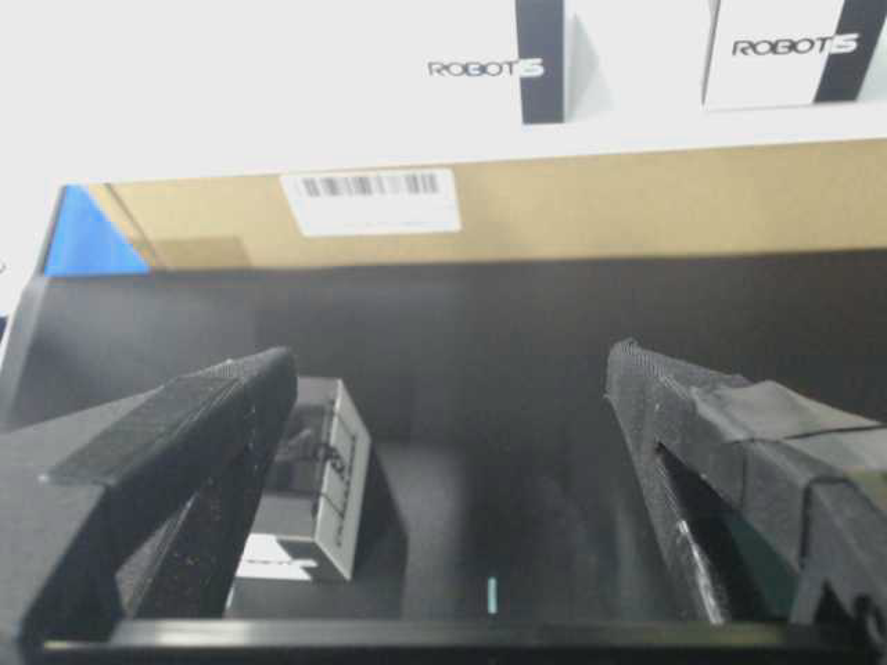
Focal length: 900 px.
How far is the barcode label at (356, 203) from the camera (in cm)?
37.5
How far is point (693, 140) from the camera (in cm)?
29.8
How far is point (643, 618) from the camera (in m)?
0.316
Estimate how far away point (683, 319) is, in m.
0.375
